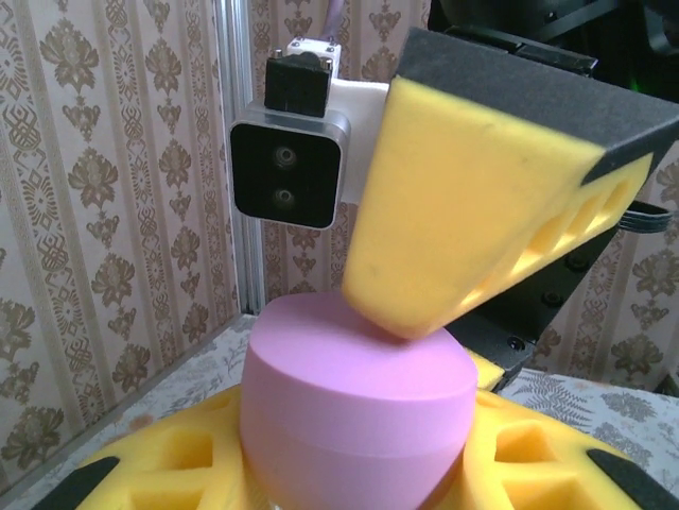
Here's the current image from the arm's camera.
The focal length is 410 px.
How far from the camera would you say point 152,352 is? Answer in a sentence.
The range from the camera to point 152,352 is 62.8 cm.
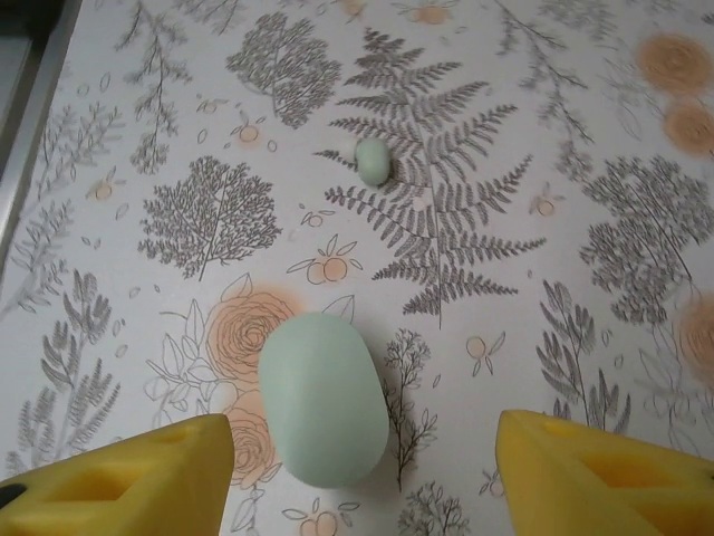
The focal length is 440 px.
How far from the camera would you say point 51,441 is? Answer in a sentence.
The range from the camera to point 51,441 is 16.5 cm.
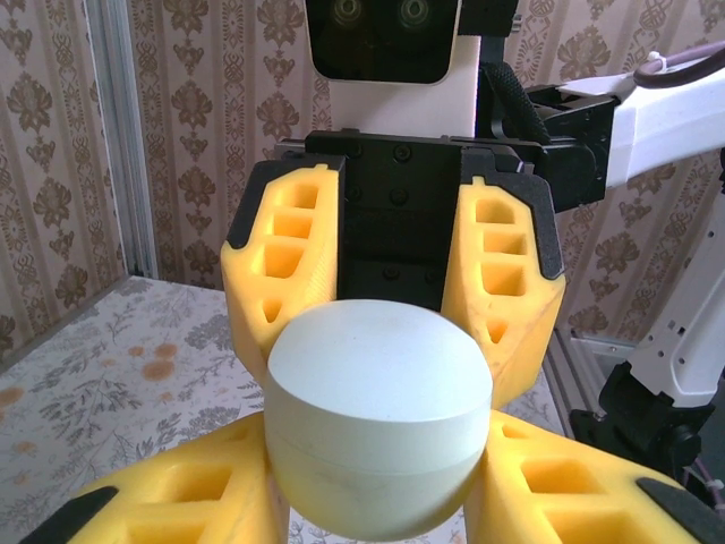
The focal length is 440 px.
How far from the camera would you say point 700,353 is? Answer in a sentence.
The range from the camera to point 700,353 is 38.0 cm.
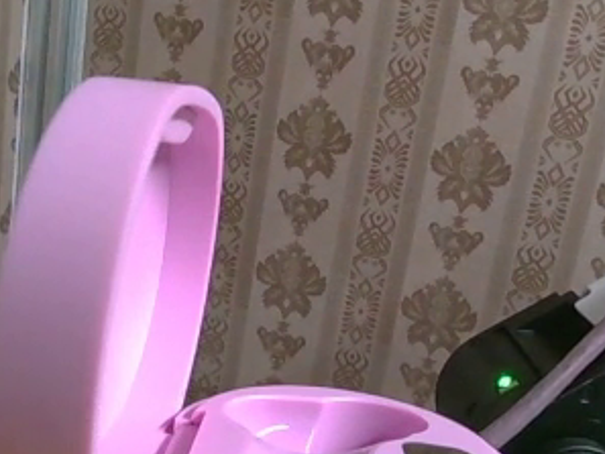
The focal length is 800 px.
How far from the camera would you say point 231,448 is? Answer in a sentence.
The range from the camera to point 231,448 is 7.9 cm.
